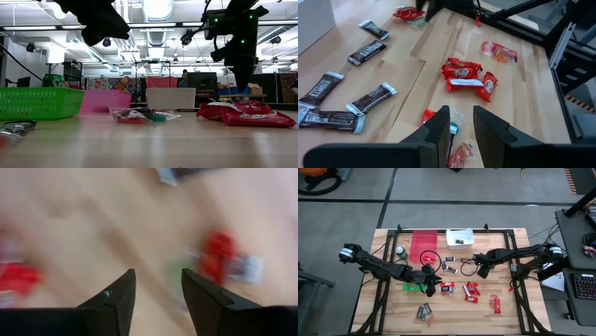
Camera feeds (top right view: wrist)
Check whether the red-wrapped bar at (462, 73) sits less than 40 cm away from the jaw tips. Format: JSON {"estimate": true}
